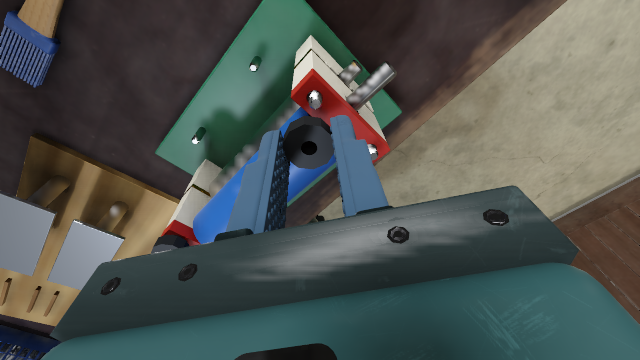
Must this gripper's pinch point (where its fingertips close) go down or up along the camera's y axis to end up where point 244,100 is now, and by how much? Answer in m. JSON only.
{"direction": "up", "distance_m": 0.058}

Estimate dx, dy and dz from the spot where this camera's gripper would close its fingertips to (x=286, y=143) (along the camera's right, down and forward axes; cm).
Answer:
(-1.1, 0.4, -1.1)

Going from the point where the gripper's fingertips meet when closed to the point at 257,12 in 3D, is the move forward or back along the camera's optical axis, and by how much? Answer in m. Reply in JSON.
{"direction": "forward", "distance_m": 0.078}

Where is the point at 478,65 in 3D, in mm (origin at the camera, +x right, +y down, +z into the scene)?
(165, -120, 281)

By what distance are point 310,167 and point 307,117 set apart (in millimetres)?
27

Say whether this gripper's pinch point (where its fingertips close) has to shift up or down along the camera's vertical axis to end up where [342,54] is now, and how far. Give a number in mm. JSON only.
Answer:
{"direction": "up", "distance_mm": 95}

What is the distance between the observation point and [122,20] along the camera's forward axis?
24.4 cm

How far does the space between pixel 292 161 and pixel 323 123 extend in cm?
2.7

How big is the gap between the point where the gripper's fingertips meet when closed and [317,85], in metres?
0.035

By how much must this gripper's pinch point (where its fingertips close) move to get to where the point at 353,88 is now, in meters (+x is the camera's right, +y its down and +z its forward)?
(0.035, -0.056, 0.081)

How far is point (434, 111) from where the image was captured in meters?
0.311

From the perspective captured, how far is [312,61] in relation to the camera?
17.8 cm

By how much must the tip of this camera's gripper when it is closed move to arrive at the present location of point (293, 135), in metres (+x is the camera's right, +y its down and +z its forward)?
(-0.007, 0.000, -0.013)

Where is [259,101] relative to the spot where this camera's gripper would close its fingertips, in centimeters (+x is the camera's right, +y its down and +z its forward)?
(-5.6, -5.8, 12.6)

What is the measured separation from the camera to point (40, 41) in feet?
0.795

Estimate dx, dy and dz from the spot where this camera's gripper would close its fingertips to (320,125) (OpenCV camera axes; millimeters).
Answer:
(6, -4, -15)

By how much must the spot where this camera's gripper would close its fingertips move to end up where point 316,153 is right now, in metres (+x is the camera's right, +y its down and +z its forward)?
(0.004, 0.009, -0.006)

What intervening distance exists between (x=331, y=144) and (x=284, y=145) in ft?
0.081

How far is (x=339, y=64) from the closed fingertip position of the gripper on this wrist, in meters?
0.140

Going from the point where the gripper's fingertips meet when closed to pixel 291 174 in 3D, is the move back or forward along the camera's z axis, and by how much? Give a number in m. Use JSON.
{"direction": "forward", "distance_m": 0.044}
